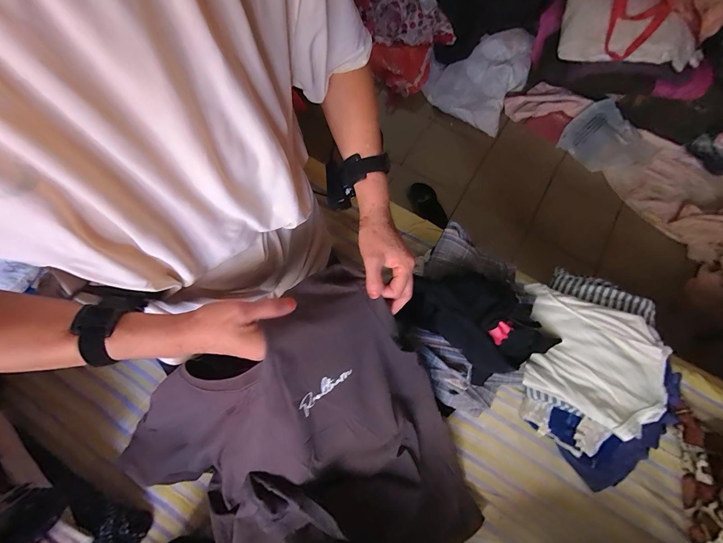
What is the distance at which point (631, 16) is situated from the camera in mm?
1022

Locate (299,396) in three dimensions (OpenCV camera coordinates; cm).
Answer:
(-8.1, 16.2, 40.9)

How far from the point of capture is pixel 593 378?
0.592m

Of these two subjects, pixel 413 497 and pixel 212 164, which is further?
pixel 413 497

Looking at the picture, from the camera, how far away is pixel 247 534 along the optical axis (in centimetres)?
46.9

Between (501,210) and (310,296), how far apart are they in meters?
1.417

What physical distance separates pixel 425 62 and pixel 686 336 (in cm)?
160.1

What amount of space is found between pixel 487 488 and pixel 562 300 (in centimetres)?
39.7

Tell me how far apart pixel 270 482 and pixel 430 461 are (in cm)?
28.3

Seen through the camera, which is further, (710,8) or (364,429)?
(710,8)

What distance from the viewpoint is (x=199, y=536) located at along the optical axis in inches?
20.44

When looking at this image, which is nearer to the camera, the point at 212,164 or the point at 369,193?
the point at 212,164

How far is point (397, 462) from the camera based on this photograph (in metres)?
0.552

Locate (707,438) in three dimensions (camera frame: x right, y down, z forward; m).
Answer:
(0.690, 0.333, 0.627)

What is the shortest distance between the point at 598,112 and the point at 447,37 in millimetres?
736

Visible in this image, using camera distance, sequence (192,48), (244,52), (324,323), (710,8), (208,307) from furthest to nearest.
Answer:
(710,8) → (324,323) → (208,307) → (244,52) → (192,48)

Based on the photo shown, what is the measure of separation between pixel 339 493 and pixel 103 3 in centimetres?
60.9

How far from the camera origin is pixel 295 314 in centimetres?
37.3

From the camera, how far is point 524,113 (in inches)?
55.63

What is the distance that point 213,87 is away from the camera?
0.226 meters

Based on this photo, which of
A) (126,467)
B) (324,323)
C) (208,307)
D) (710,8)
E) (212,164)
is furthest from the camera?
(710,8)

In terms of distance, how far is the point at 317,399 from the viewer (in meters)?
0.437

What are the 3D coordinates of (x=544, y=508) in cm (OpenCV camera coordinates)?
(33.9, 43.9, 58.3)
